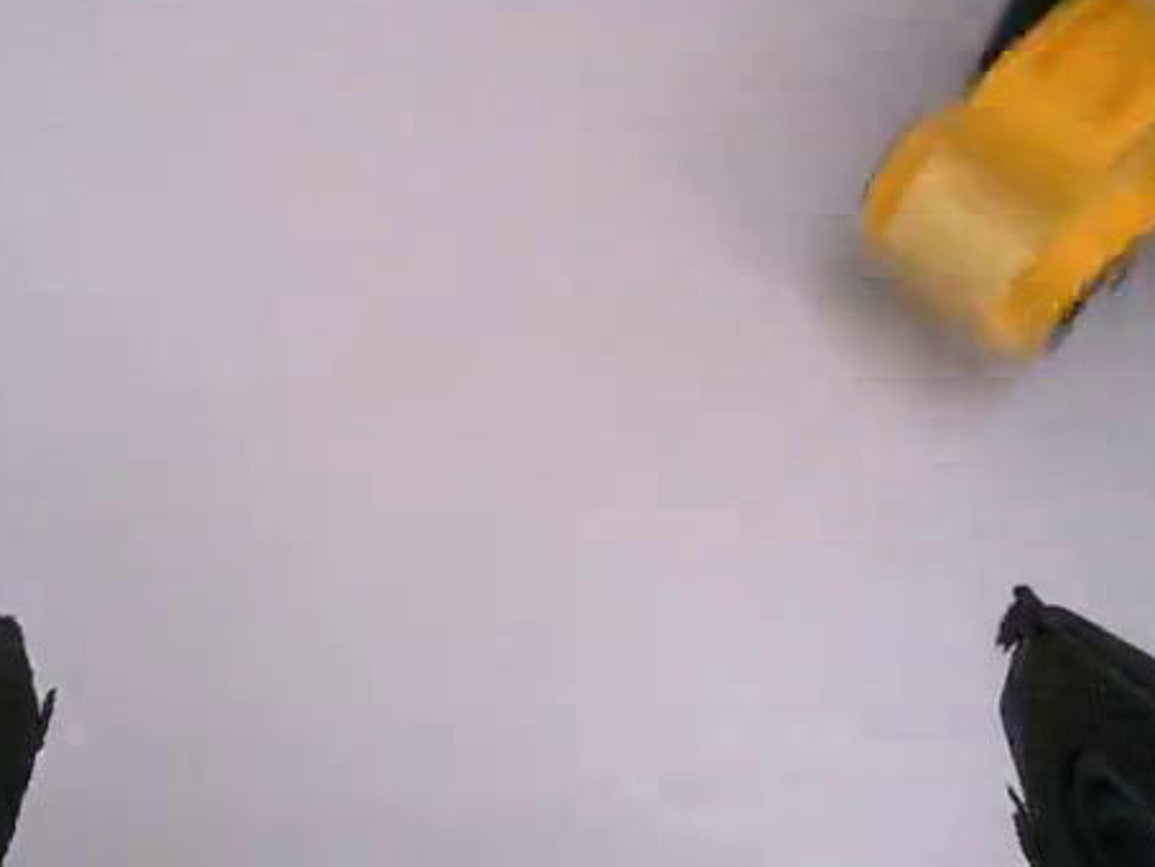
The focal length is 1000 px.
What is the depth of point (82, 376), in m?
0.274
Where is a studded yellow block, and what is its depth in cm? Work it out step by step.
Location: (1018, 195)
Endpoints: (989, 73), (1146, 234)
Apparent size = sqrt((1146 - 989)^2 + (234 - 73)^2) = 225 px
Real size: about 4.9 cm
Depth = focal length * real size / apparent size = 1000 * 4.9 / 225 = 21.8 cm
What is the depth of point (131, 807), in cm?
21.7
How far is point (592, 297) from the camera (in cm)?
28.3
